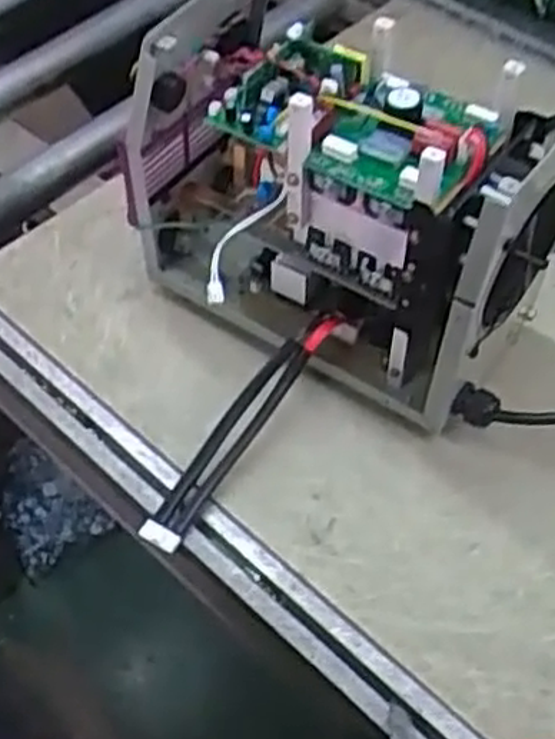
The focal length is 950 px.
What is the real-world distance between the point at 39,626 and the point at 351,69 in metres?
0.992

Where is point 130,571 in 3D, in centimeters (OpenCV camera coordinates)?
(-22.1, 30.5, 140.7)

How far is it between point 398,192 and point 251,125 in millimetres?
118

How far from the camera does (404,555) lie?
2.196 ft

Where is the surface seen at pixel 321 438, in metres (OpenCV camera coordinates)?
(0.033, 0.053, 0.737)

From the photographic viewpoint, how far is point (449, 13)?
1.097 metres

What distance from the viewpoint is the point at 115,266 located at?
34.05 inches

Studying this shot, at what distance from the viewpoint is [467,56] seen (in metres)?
1.089

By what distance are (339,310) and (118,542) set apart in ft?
2.609

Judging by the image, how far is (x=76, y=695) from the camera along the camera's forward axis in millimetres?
1324

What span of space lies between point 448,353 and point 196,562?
232mm

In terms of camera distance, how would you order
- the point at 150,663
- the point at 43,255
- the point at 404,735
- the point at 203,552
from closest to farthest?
the point at 404,735
the point at 203,552
the point at 43,255
the point at 150,663

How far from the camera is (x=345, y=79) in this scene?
0.683 m

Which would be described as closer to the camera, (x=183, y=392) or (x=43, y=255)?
(x=183, y=392)

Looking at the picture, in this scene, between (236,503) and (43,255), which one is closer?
(236,503)

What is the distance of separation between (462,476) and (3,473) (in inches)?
35.16

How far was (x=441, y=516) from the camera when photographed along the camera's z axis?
0.690 metres

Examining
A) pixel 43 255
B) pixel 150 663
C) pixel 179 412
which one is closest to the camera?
pixel 179 412

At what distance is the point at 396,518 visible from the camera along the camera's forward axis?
0.688 m

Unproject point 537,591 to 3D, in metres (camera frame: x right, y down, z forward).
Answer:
(0.176, 0.151, 0.653)

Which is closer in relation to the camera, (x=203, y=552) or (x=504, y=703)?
(x=504, y=703)

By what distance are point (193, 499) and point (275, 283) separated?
0.192 metres

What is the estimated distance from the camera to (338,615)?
64.9cm
